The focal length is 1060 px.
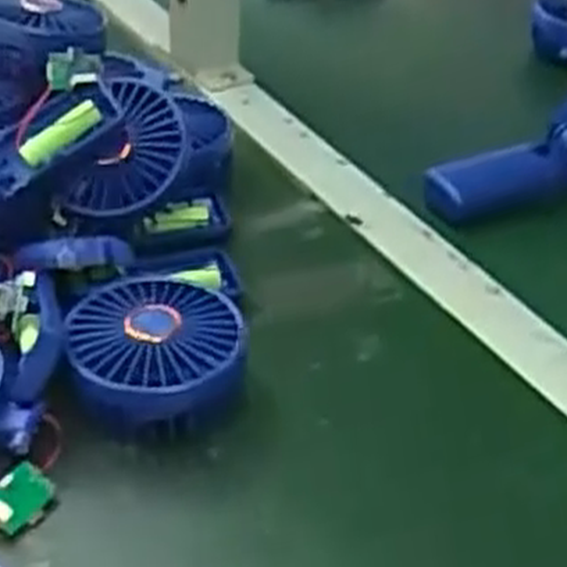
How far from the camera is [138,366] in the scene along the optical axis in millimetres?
504

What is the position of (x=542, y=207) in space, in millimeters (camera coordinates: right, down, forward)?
(170, -50, 697)

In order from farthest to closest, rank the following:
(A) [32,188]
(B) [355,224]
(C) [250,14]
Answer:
(C) [250,14]
(B) [355,224]
(A) [32,188]

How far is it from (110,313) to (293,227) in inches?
6.65

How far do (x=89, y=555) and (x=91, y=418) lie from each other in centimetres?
6.9

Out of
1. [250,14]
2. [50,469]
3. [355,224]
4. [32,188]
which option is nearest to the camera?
[50,469]

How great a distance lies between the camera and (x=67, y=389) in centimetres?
49.5

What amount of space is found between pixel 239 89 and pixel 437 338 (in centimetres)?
29.4

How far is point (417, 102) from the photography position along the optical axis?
102.4 cm

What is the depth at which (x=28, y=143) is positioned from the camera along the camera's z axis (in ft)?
1.921

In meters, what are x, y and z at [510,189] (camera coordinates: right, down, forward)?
(0.147, -0.061, 0.688)

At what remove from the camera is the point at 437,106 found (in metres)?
1.018

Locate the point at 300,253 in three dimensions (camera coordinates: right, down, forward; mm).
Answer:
(10, -18, 633)

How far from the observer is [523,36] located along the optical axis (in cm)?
101.1

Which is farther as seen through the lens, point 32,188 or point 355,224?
point 355,224

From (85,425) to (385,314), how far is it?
0.180 meters

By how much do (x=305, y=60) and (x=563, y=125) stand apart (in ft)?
1.158

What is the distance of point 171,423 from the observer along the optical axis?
1.626 ft

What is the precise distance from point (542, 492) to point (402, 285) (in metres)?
0.152

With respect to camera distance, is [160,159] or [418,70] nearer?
[160,159]

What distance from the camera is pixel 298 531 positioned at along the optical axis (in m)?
0.476

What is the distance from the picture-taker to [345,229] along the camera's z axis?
650 mm

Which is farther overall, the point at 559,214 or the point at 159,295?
the point at 559,214
